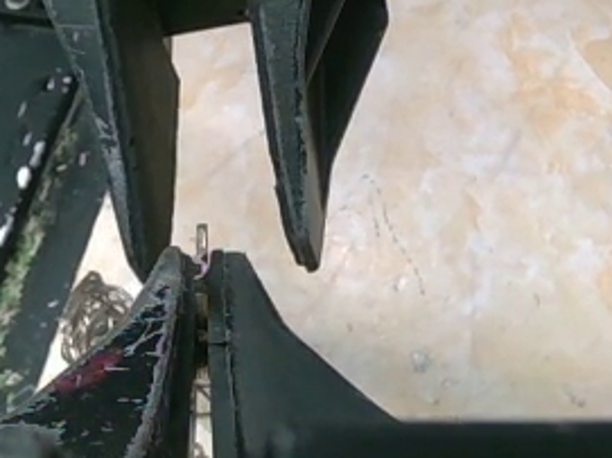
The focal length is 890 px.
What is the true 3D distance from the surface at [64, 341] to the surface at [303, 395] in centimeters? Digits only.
33.7
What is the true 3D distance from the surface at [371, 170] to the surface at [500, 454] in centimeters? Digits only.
41.3
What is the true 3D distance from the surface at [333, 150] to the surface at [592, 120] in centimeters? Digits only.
29.6
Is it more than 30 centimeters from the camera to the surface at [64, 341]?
Yes.
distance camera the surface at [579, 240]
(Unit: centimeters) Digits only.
42.7
